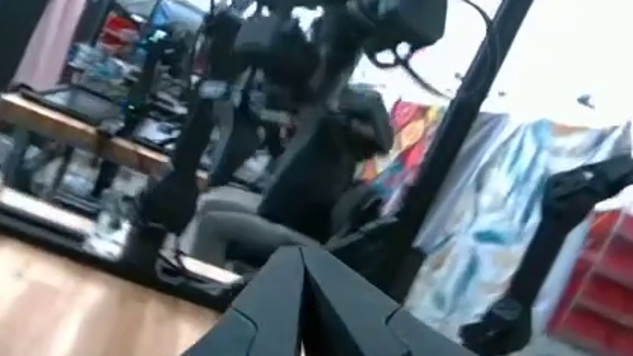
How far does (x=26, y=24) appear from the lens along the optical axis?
4.243 meters

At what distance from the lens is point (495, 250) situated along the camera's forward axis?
3.019 m

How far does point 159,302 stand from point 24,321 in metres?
0.211

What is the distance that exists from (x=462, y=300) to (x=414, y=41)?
9.523 feet

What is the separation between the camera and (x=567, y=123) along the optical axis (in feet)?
9.833

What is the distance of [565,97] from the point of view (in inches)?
137.08

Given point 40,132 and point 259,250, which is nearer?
point 40,132

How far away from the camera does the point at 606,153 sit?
264.1cm

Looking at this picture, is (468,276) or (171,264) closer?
(171,264)

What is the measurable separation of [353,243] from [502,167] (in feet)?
9.239

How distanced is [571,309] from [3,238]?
3851 millimetres

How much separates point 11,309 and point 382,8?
493 millimetres

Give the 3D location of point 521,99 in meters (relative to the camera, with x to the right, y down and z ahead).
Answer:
(1.398, -0.543, 3.567)

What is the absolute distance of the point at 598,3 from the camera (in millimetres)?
3364

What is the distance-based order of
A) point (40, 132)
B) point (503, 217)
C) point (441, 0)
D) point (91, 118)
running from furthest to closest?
point (503, 217), point (91, 118), point (40, 132), point (441, 0)

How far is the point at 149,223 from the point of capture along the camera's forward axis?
70.1 centimetres

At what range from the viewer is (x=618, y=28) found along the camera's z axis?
3.357 metres

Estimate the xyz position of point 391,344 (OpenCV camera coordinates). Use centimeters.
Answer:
(0.9, 2.1, 6.4)

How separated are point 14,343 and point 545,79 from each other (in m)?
3.658

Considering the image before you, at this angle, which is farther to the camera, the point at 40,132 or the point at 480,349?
the point at 40,132

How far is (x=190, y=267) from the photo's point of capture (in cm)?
81.5

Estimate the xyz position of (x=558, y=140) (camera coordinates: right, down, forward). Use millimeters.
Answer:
(1375, -217, 2993)

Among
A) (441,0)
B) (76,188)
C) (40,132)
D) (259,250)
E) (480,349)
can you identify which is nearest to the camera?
(441,0)
